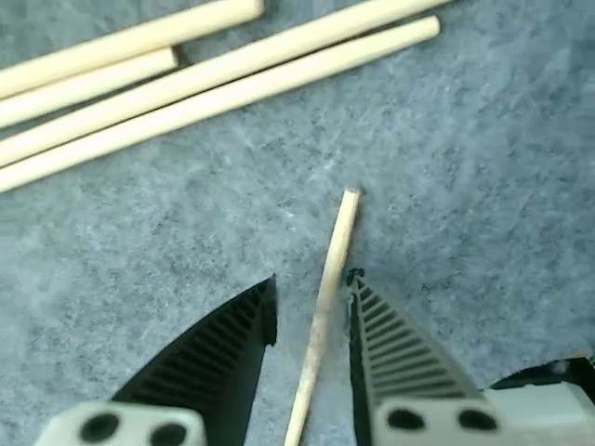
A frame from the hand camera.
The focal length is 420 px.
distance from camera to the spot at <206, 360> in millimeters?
95
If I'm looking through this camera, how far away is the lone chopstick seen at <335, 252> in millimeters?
130
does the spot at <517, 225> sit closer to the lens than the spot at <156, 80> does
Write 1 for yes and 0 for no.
0
